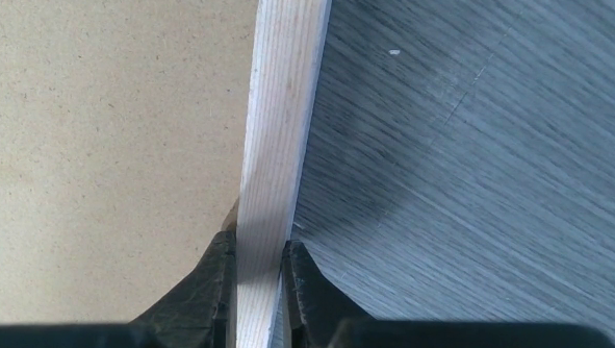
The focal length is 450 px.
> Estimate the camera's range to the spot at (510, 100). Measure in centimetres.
That's 12.1 centimetres.
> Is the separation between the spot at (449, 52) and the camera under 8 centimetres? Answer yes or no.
no
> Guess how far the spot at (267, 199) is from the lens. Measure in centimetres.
It's about 13.1 centimetres away.
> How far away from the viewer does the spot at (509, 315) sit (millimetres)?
It's 158 millimetres away.
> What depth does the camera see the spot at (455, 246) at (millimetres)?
It's roughly 146 millimetres from the lens.
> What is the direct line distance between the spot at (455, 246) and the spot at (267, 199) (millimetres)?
My estimate is 62 millimetres.
